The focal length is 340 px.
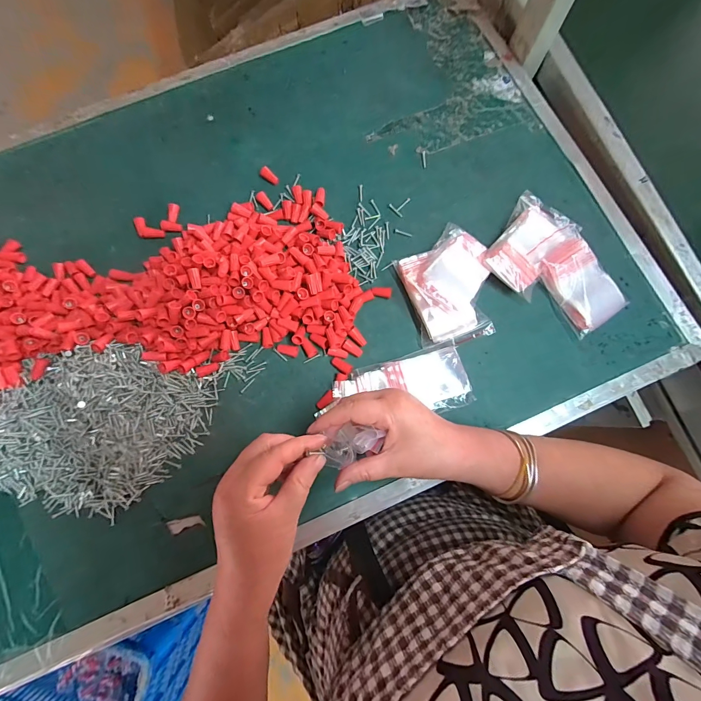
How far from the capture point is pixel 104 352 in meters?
0.350

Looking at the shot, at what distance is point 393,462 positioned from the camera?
0.929 feet

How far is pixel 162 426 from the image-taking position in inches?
13.96

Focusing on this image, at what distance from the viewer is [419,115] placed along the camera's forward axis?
43.7 centimetres

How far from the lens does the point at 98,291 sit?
1.282ft

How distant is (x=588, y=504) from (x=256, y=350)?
34.6cm

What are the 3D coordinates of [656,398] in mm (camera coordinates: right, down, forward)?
(426, 66, 476)

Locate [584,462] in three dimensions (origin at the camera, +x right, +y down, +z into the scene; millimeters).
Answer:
(210, 100, 306)

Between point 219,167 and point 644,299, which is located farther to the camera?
point 219,167

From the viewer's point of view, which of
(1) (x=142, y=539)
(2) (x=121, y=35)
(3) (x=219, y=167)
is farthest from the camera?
(2) (x=121, y=35)

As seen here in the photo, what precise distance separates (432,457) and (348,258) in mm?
235

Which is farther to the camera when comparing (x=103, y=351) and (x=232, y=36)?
(x=232, y=36)

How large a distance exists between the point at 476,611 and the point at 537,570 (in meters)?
0.046

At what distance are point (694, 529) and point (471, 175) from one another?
39.5cm

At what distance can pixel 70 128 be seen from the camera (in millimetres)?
448

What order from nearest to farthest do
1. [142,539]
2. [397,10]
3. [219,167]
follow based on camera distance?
[142,539] → [219,167] → [397,10]

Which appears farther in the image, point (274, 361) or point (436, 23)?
point (436, 23)

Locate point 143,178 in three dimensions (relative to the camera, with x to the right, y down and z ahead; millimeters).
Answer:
(-263, -219, 435)

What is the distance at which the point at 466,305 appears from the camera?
0.362 metres

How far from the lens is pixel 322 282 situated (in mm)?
375

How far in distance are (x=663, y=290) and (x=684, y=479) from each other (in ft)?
0.671

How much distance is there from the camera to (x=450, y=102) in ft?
1.444

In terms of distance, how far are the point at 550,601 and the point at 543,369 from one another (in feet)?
0.770
